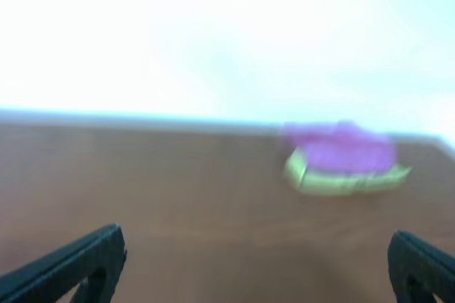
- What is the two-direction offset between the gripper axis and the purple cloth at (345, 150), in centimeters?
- right: 16.6 cm; down: 13.9 cm
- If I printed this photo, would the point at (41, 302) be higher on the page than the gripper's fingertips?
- no
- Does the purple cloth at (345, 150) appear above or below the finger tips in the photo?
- above
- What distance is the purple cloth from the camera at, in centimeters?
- approximately 50.6 cm
